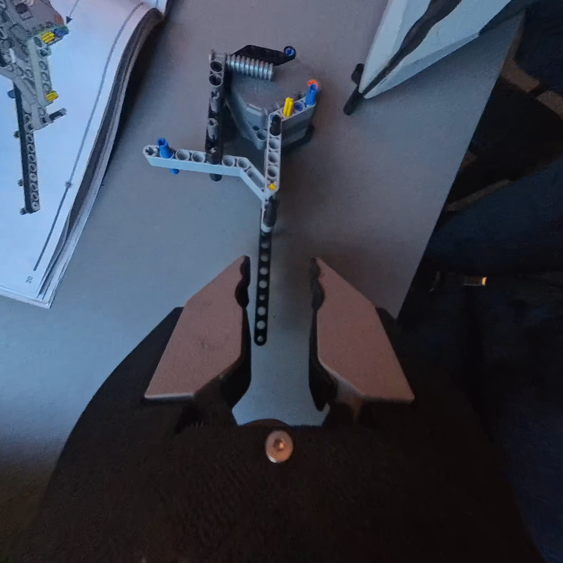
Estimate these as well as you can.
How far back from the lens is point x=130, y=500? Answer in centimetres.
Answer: 4.3 cm
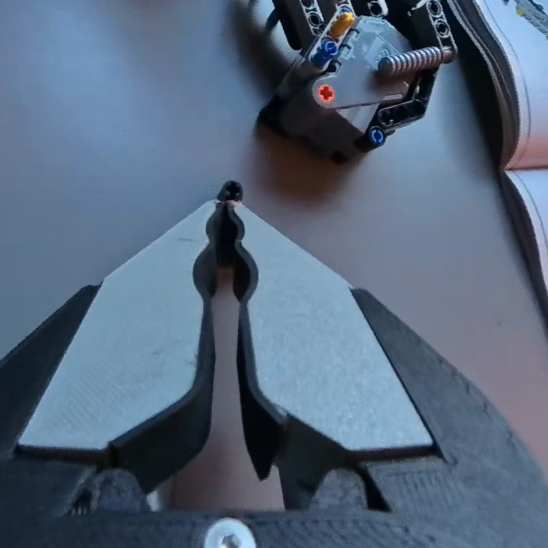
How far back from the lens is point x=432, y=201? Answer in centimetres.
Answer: 19.5 cm
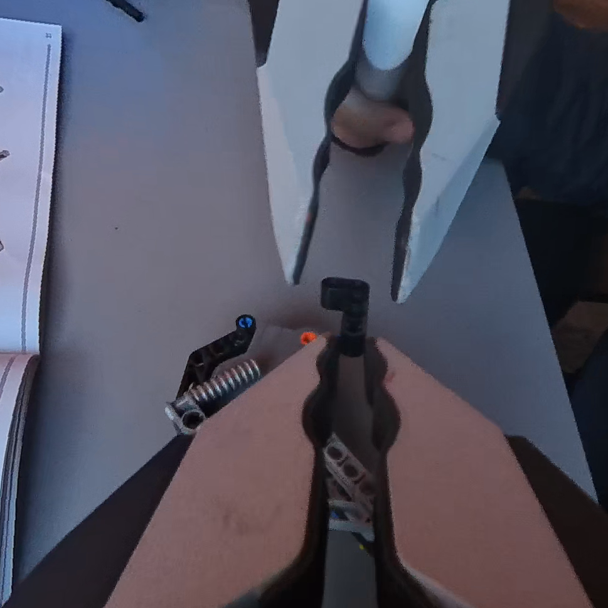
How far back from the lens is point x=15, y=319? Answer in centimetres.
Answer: 20.1 cm
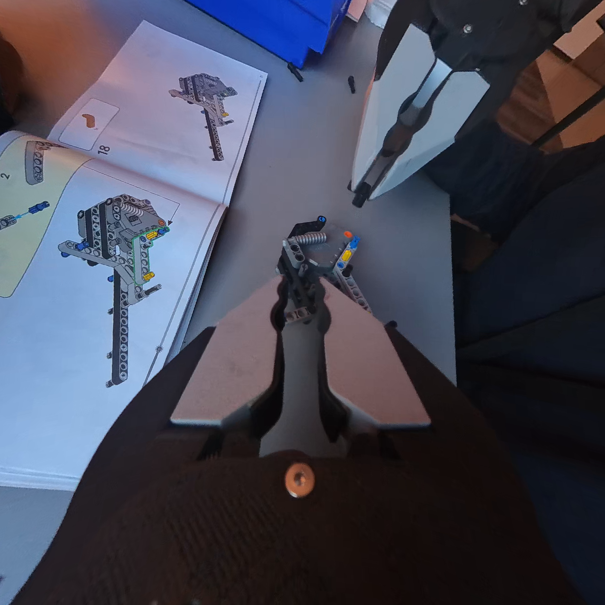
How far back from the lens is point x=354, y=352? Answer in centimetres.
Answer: 8.4 cm
